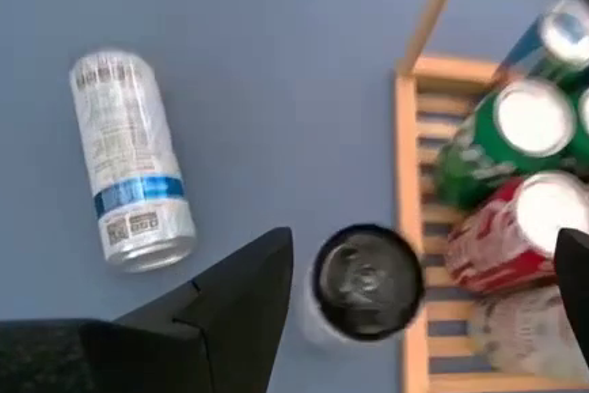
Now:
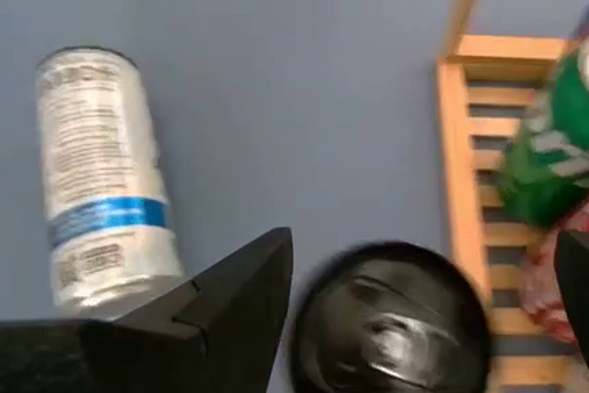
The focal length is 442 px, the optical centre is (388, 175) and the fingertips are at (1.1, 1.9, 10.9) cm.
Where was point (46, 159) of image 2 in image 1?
[87, 143]
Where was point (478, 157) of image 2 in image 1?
[422, 154]
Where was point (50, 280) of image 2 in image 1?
[101, 239]
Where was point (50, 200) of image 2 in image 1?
[96, 176]
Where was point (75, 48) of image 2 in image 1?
[104, 50]
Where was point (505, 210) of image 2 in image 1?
[439, 196]
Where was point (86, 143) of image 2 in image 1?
[121, 132]
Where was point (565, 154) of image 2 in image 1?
[478, 165]
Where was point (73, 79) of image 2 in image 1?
[106, 78]
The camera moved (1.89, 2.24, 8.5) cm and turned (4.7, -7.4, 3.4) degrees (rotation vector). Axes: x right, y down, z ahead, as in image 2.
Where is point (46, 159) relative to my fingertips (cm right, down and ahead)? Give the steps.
Match in image 1: (87, 143)
Lens distortion: small
Without the rotation = (87, 143) rotated by (-4.7, 7.4, -3.4) degrees = (164, 195)
Parallax in x = 164 - 46 = 118 px
Pixels from centre = 164 - 388 = -224 px
Depth = (focal length * move right - pixels from centre * move ahead) / parallax = (442 * 1.89 - (-224) * 8.5) / 118 = (835.38 - (-1904)) / 118 = 2739.38 / 118 = 23.2 cm
Right of the camera ≈ -18.2 cm
Down from the camera ≈ -0.8 cm
From the fingertips = (right, down, depth) - fingertips = (-18.2, -0.8, 23.2) - (1.1, 1.9, 10.9) = (-19.3, -2.7, 12.3) cm
Would closing now pinch that exact spot? no
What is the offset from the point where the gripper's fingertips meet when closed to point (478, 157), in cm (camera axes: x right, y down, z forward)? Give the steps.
Match in image 1: (422, 154)
Lens distortion: small
Without the rotation = (422, 154) rotated by (-4.7, 7.4, -3.4) degrees = (480, 187)
Parallax in y = 187 - 157 = 30 px
Pixels from centre = 187 - 175 = 12 px
Depth = (focal length * move down - pixels from centre * move ahead) / parallax = (442 * 2.24 - 12 * 8.5) / 30 = (990.08 - 102) / 30 = 888.08 / 30 = 29.6 cm
Right of the camera = (x - centre x) * depth / focal length = (478 - 388) * 29.6 / 442 = 6.0 cm
Down from the camera = (y - centre y) * depth / focal length = (157 - 175) * 29.6 / 442 = -1.2 cm
From the fingertips = (right, down, depth) - fingertips = (6.0, -1.2, 29.6) - (1.1, 1.9, 10.9) = (4.9, -3.1, 18.7) cm
Would closing now pinch that exact spot? no
